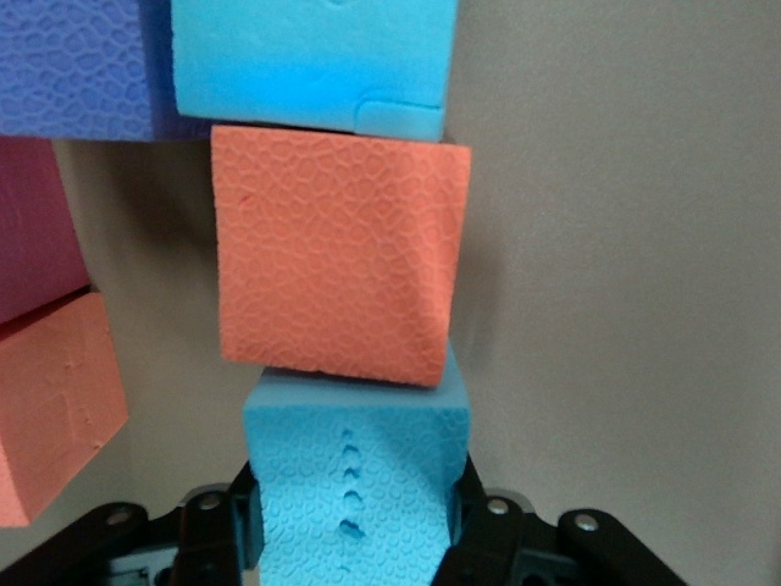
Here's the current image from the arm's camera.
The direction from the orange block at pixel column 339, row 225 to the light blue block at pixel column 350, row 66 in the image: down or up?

Up.

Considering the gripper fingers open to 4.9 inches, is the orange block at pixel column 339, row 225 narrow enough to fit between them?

Yes.

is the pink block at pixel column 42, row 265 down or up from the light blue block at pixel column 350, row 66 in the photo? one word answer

Down.

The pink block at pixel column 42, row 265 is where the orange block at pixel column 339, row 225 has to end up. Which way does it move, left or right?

Left.

